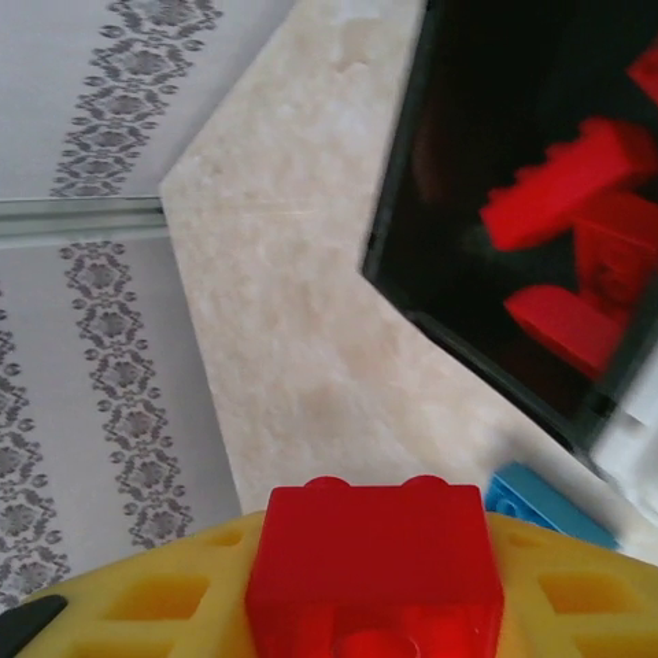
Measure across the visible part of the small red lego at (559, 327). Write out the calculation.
Actual size: about 2.5 cm
Opposite edges: (547, 347), (579, 298)
Size in the image = sqrt((579 - 547)^2 + (347 - 298)^2) = 59 px
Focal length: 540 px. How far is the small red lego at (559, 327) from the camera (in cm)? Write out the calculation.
Depth = focal length * actual size / size in the image = 540 * 2.5 / 59 = 22.9 cm
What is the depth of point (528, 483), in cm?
27.0
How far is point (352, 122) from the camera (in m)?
0.338
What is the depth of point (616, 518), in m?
0.251
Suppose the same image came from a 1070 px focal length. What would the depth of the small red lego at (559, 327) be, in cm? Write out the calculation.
Depth = focal length * actual size / size in the image = 1070 * 2.5 / 59 = 45.3 cm
